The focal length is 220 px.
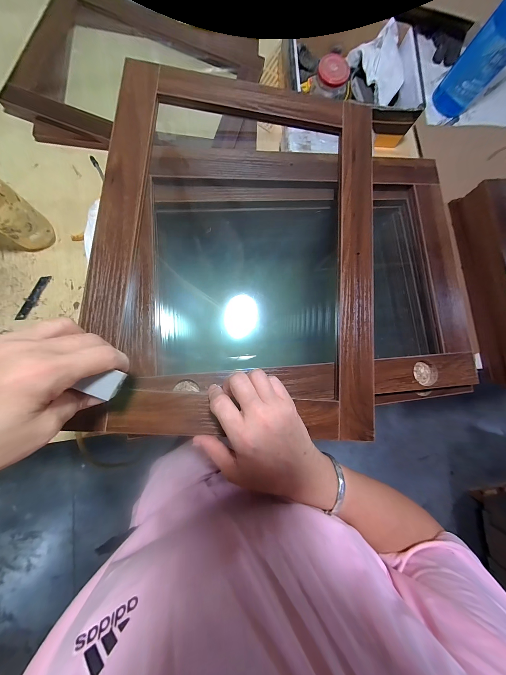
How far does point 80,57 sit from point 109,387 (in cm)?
81.1

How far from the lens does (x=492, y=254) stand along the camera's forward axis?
506 mm

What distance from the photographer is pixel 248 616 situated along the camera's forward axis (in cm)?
15.9

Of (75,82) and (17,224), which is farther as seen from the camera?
(75,82)

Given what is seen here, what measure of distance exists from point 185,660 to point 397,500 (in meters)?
0.259

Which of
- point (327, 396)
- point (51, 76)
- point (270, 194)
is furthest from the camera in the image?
point (51, 76)

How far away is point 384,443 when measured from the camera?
1504mm

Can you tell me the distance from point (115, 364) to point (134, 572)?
18.3 centimetres

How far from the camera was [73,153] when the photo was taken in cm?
50.1

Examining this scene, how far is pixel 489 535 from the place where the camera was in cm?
132.9

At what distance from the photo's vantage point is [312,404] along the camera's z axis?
0.859ft

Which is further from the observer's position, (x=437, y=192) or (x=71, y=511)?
(x=71, y=511)

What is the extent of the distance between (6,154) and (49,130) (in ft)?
0.332

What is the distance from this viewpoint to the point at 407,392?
31.3 cm

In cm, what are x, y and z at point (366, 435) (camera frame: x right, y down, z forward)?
(13.5, 11.7, 26.5)

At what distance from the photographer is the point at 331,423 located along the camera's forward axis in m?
0.262

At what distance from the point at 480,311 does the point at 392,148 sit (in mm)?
482

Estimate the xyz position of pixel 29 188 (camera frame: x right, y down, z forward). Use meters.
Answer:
(-0.473, -0.315, 0.471)

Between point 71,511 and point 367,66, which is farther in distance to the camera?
point 71,511

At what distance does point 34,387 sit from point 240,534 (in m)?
0.207

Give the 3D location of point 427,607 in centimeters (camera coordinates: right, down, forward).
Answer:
(14.8, 22.9, 18.9)

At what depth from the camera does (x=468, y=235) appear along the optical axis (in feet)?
1.820

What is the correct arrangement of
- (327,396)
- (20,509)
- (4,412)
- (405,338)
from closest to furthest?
(4,412) < (327,396) < (405,338) < (20,509)
